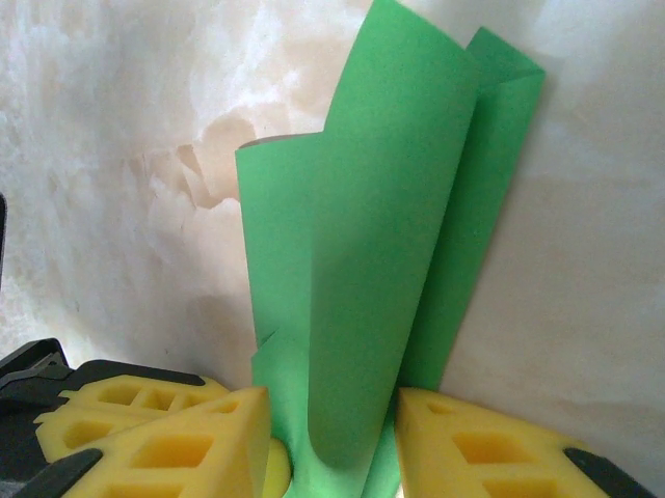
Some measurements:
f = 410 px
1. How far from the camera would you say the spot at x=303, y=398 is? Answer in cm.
10.7 centimeters
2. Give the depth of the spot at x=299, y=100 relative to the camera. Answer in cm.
9.8 centimeters
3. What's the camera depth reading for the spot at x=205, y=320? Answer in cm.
14.2 centimeters
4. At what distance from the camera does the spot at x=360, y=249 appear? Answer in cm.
7.1 centimeters
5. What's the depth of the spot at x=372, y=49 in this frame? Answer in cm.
6.6 centimeters
